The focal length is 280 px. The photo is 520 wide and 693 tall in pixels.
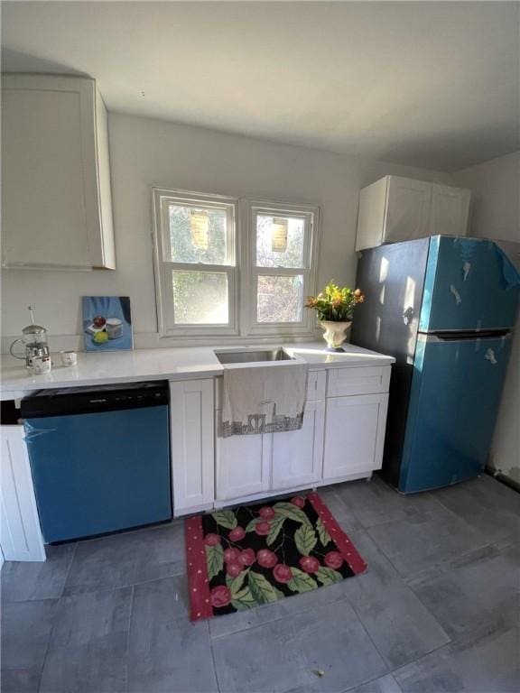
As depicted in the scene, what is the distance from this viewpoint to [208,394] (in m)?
1.60

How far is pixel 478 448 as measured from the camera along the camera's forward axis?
2.10 metres

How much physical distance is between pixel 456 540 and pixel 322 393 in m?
1.12

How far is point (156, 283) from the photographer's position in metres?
2.04

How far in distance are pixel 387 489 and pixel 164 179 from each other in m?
2.71

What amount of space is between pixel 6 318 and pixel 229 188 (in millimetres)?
1728

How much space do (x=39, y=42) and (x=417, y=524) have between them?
10.4 feet

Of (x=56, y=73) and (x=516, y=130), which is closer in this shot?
(x=56, y=73)

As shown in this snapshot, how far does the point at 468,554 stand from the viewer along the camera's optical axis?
155 centimetres

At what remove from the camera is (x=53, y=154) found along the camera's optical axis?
1.52m

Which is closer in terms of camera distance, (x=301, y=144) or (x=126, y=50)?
(x=126, y=50)

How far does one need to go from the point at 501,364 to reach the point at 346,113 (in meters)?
1.97

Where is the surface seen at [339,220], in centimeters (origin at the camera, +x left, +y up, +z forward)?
(-67, 106, 238)

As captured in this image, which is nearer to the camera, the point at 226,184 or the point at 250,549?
the point at 250,549

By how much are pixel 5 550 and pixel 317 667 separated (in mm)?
1556

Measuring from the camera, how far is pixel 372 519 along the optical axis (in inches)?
69.7

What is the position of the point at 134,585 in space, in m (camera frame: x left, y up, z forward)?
(0.60, -1.14, 1.35)

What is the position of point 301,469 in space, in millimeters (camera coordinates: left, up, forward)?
(-281, -824, 1887)

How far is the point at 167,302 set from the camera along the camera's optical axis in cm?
209

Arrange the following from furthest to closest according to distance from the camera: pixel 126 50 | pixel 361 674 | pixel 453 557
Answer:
1. pixel 453 557
2. pixel 126 50
3. pixel 361 674

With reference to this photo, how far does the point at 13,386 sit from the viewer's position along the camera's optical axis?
1303 millimetres

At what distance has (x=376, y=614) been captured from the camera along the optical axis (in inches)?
49.1

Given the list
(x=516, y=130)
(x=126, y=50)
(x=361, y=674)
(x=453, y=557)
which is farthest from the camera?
(x=516, y=130)
